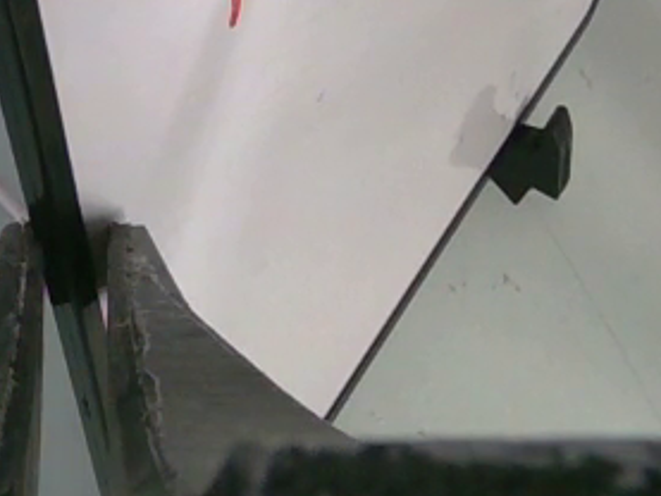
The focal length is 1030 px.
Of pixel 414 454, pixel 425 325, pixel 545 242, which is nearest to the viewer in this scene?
pixel 414 454

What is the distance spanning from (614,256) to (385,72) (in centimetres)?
20.1

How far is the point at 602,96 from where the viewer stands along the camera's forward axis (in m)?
0.434

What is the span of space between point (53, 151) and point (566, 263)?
29.0cm

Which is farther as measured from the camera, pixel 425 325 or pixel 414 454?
pixel 425 325

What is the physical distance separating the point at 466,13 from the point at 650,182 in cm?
18.4

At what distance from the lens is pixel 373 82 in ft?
0.748

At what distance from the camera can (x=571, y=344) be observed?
1.252 ft

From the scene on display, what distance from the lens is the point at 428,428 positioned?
33.4 centimetres

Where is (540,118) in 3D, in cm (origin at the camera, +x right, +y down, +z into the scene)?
(7.4, -4.9, 40.0)

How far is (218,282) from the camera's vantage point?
0.190 meters

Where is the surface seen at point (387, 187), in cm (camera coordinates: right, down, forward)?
(1.3, -1.6, 26.6)

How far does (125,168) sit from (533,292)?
254 mm

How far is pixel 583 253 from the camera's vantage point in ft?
1.310

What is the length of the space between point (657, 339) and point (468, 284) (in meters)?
0.085

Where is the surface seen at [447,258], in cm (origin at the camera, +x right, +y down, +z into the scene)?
(3.6, 0.2, 36.0)

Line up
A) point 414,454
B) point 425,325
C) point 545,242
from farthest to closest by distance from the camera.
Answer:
point 545,242
point 425,325
point 414,454

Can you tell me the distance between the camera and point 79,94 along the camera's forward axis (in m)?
0.127

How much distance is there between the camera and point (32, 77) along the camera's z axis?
0.117 metres

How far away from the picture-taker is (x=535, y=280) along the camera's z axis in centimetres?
38.1

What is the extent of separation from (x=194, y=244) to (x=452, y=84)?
0.434ft

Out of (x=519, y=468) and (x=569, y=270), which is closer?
(x=519, y=468)
